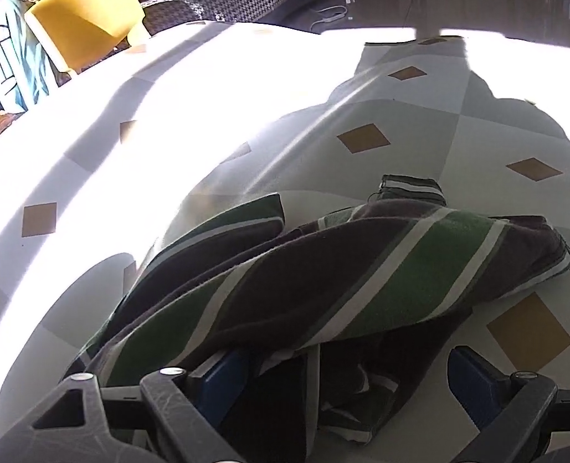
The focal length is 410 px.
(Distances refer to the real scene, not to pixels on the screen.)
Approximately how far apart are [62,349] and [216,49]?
560 mm

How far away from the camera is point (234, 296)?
5.87 inches

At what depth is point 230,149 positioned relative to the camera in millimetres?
494

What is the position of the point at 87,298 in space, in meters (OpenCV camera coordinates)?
(-0.198, 0.063, 0.375)

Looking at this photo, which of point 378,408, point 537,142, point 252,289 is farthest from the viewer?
point 537,142

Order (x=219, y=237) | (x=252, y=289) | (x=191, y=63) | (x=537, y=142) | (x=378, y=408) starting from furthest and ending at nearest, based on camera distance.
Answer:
(x=191, y=63), (x=537, y=142), (x=219, y=237), (x=378, y=408), (x=252, y=289)

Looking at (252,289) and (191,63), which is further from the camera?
(191,63)

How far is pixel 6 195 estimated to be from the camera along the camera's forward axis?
16.90 inches

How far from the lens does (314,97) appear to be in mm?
574

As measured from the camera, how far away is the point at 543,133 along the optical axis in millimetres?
378

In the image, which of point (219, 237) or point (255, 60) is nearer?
point (219, 237)

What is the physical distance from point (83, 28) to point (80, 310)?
600 mm

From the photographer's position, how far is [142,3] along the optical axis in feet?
3.096

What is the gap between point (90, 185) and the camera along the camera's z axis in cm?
47.1

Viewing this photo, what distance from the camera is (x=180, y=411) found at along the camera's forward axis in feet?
0.246

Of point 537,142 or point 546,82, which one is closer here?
point 537,142

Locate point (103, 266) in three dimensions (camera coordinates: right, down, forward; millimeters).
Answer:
(-191, 34, 401)

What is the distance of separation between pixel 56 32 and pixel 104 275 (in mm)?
529

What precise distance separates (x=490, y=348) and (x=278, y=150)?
0.305m

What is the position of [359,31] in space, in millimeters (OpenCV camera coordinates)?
(263, -771, 1438)

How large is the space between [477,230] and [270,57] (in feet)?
1.990

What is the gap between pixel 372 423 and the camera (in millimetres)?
184

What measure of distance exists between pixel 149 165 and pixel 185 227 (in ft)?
0.534
